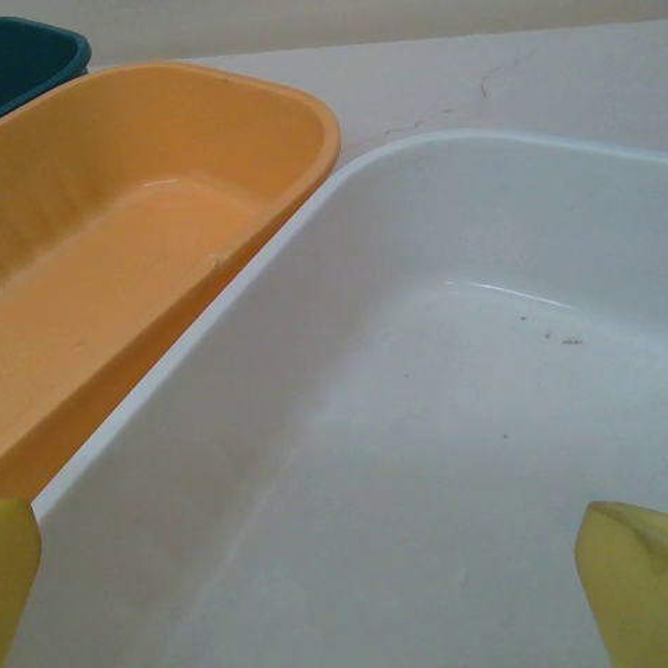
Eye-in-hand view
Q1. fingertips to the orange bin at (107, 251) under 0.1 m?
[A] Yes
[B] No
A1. [B] No

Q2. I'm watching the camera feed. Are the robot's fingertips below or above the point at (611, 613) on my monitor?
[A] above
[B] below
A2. [A] above

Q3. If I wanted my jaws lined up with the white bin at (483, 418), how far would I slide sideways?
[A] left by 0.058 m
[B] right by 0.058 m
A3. [B] right by 0.058 m

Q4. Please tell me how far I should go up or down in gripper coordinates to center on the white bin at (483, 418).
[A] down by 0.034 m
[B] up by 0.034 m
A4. [A] down by 0.034 m

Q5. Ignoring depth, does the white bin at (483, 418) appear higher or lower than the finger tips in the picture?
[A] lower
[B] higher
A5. [B] higher

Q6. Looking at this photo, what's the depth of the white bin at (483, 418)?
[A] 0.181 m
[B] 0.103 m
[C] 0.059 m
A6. [A] 0.181 m

